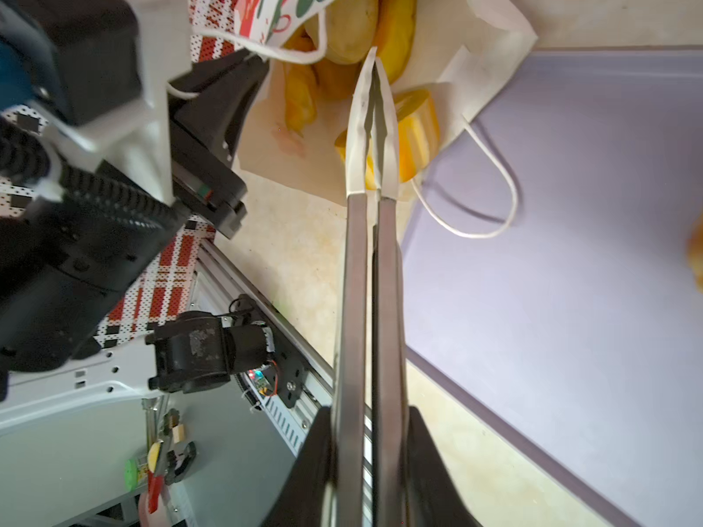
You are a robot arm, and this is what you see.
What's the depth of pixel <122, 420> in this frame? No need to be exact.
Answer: 29 in.
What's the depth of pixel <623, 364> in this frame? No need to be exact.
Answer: 8 in.
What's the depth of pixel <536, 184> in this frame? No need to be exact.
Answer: 9 in.
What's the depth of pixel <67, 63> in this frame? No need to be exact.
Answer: 3 in.
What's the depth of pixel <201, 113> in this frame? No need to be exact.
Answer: 6 in.
